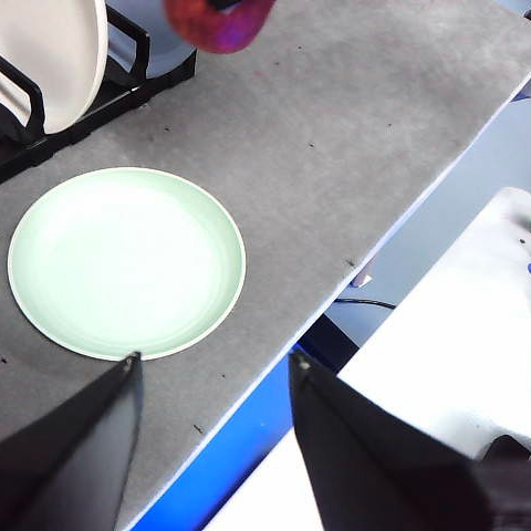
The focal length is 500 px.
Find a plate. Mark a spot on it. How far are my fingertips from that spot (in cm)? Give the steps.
Where the fingertips would meet: at (215, 367), depth ≈ 13.3 cm
Plate: at (125, 262), depth ≈ 44.7 cm
Ahead = object depth - fingertip depth = 44.7 - 13.3 = 31.4 cm
Right of the fingertips ≈ -8.1 cm
Down from the fingertips ≈ -3.0 cm
Straight-line distance = sqrt(ahead^2 + right^2 + down^2) = sqrt(31.4^2 + (-8.1)^2 + (-3.0)^2) = 32.6 cm
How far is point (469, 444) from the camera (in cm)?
41.0
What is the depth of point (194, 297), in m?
0.436
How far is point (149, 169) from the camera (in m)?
0.481
